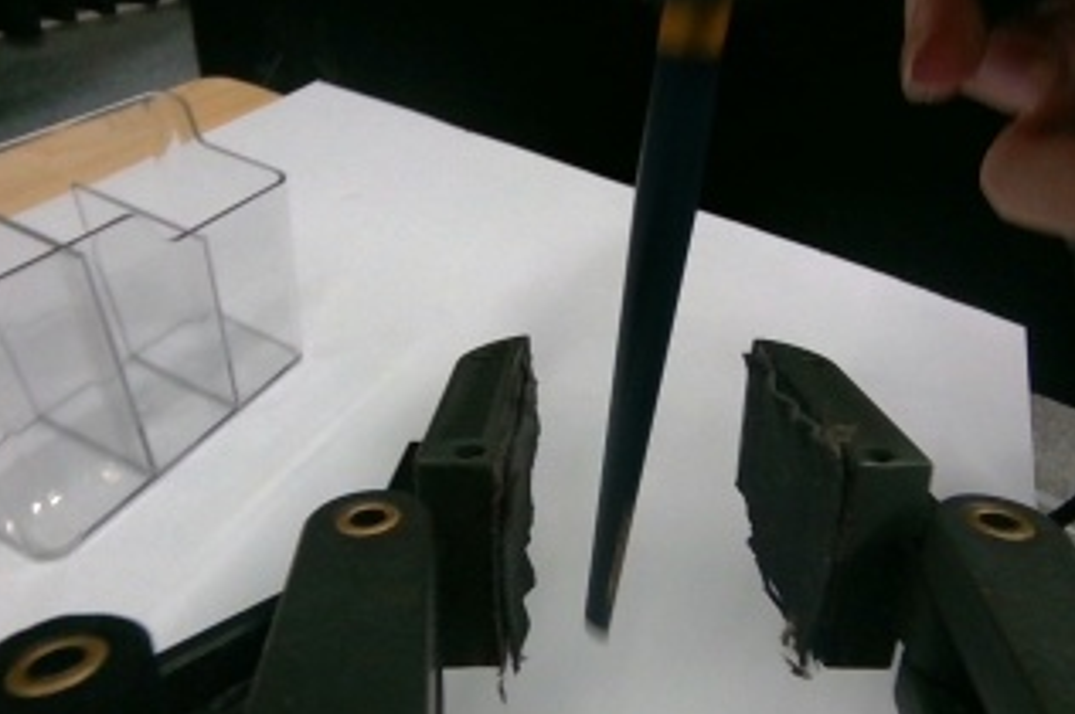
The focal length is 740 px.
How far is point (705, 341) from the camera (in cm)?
37.8
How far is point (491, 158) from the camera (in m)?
0.49
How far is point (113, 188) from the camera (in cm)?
26.5
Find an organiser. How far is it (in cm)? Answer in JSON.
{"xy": [73, 287], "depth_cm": 20.3}
